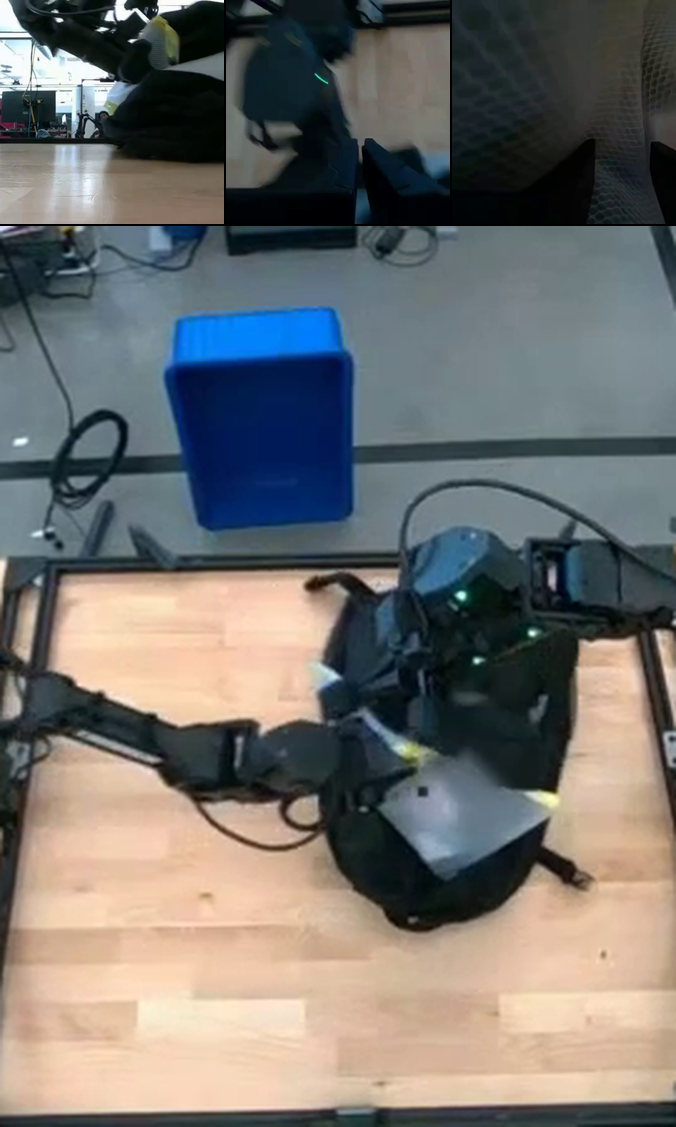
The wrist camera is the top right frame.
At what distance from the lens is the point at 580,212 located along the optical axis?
7.0 centimetres

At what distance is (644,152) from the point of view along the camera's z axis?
0.391ft

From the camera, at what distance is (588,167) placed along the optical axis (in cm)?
8.2
